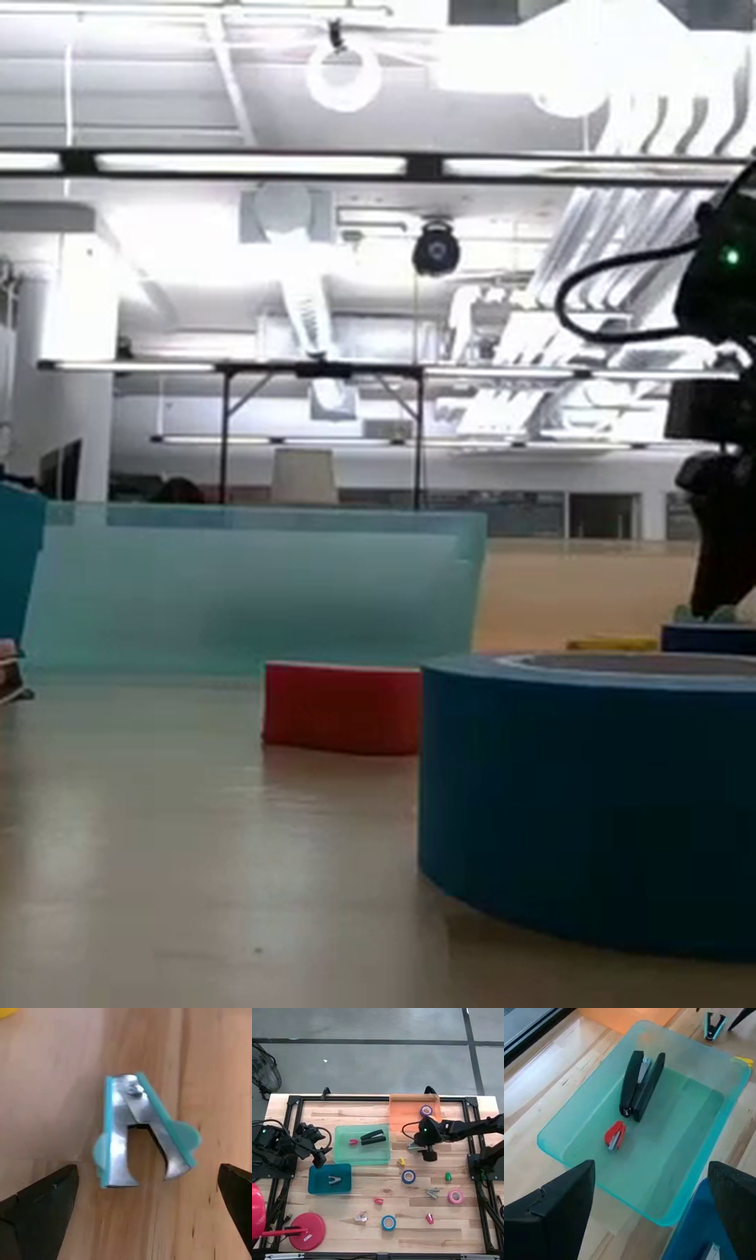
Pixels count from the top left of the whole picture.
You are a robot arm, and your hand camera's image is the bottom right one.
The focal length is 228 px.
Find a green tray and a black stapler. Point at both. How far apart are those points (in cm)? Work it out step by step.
Green tray: at (575, 1148), depth ≈ 33.5 cm
Black stapler: at (641, 1081), depth ≈ 35.5 cm
Difference in the image plane ≈ 14.3 cm
Depth difference = 35.5 − 33.5 = 2.0 cm
Distance = √(difference in the image plane² + depth difference²) = √(14.3² + 2.0²) = 14.4 cm
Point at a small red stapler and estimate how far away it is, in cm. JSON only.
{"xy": [615, 1135], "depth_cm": 32.5}
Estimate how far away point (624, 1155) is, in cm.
33.0
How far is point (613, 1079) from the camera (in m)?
0.374
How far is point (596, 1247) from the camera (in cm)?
27.9
